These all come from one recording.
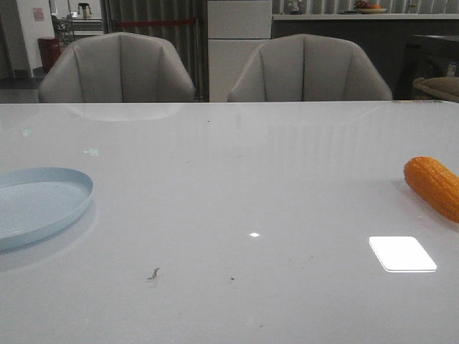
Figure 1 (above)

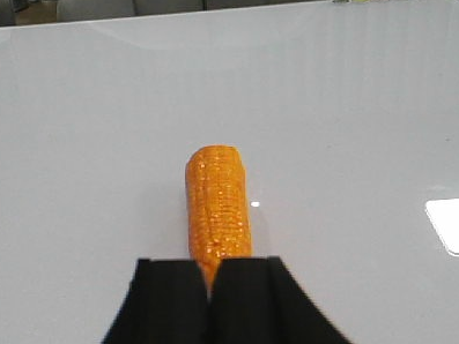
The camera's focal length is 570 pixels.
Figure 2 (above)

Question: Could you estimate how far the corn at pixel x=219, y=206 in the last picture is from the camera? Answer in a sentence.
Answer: The range from the camera to the corn at pixel x=219, y=206 in the last picture is 36.5 cm.

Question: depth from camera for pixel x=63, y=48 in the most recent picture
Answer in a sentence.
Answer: Pixel x=63, y=48 in the most recent picture sits 76.6 cm from the camera.

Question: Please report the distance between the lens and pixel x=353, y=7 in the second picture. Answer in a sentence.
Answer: Pixel x=353, y=7 in the second picture is at a depth of 83.3 cm.

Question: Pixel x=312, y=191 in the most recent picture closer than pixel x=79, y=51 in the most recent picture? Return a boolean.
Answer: True

